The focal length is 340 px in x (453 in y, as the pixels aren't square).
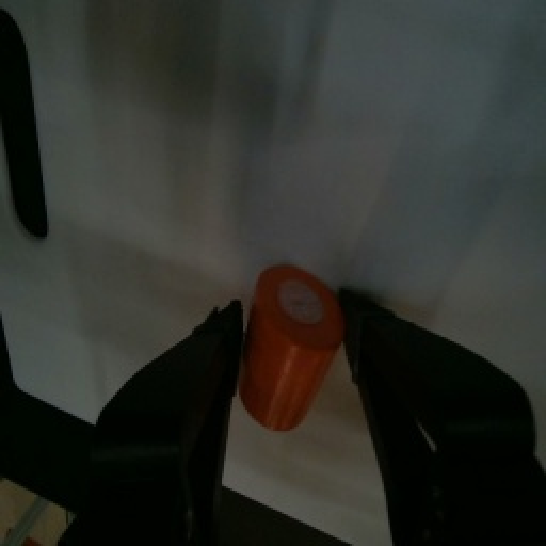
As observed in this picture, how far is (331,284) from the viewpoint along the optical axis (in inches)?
5.55

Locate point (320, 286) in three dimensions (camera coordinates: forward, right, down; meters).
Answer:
(0.140, 0.019, 0.005)

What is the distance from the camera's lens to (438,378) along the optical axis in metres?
0.08

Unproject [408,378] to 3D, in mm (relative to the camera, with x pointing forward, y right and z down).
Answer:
(86, 34, 21)

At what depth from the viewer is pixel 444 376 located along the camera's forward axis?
0.261 ft

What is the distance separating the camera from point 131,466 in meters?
0.07

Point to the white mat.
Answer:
(257, 131)

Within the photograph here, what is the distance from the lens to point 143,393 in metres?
0.08

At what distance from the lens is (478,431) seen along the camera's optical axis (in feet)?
0.23

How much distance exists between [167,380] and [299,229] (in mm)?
70

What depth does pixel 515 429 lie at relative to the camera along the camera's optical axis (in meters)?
0.07

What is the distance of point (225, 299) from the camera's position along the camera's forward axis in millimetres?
157
